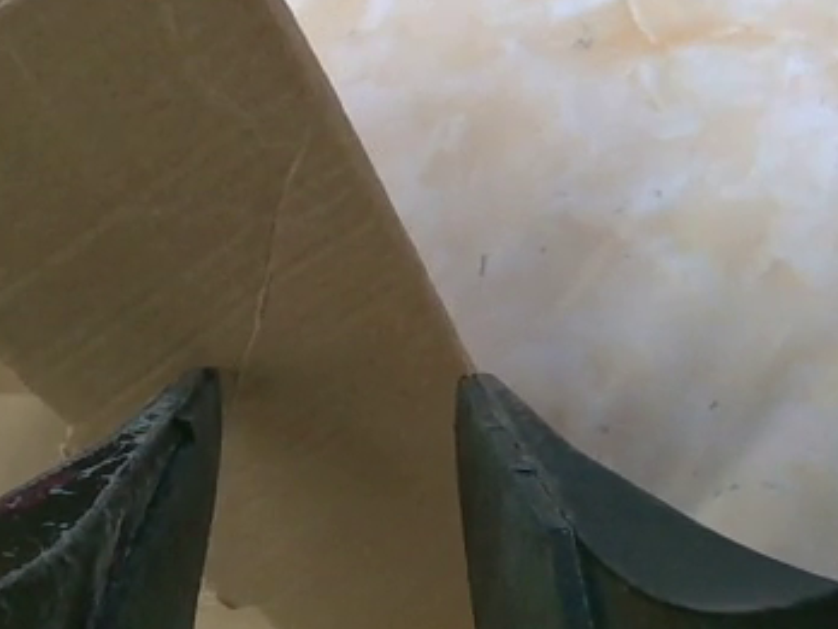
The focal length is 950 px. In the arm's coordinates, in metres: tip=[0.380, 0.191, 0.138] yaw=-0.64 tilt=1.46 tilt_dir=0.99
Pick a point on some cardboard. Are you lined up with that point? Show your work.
Cardboard: at (54, 104)
Where the gripper would land if it went straight down: (402, 457)
Error right in the picture: about -0.011 m
Error up in the picture: about 0.023 m
Picture right, in the arm's axes = (cos(yaw), sin(yaw)) = (cos(-0.64), sin(-0.64)) = (0.802, -0.597)
Picture up, in the arm's axes = (-sin(yaw), cos(yaw)) = (0.597, 0.802)
Move = error right * picture right + error up * picture up = -0.011 * (0.802, -0.597) + 0.023 * (0.597, 0.802) = (0.005, 0.025) m
Target = tip + move = (0.380, 0.191) + (0.005, 0.025) = (0.385, 0.216) m
Distance to move = sqrt(0.005^2 + 0.025^2) = 0.025 m
Lined up (within 0.02 m)? 0.025 >= 0.02, so no
